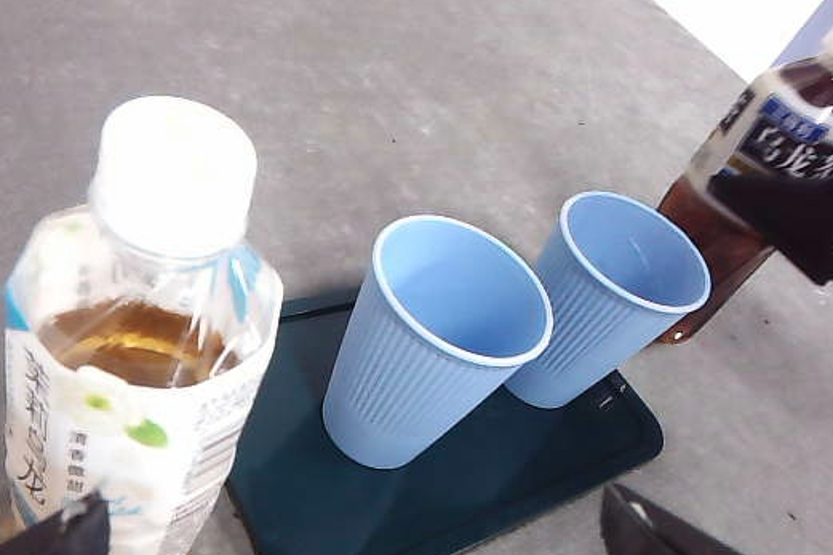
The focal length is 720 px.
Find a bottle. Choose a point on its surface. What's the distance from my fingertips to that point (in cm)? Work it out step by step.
Where the fingertips would meet: pixel (363, 509), depth ~ 12.3 cm
Bottle: pixel (141, 303), depth ~ 16.0 cm
Forward = object depth - fingertip depth = 16.0 - 12.3 = 3.7 cm
Right of the fingertips ~ -4.9 cm
Down from the fingertips ~ -3.7 cm
Total distance = sqrt(forward**2 + right**2 + down**2) = sqrt(3.7**2 + (-4.9)**2 + (-3.7)**2) = 7.2 cm
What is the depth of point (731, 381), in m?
0.516
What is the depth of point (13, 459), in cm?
20.2
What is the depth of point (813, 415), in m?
0.523
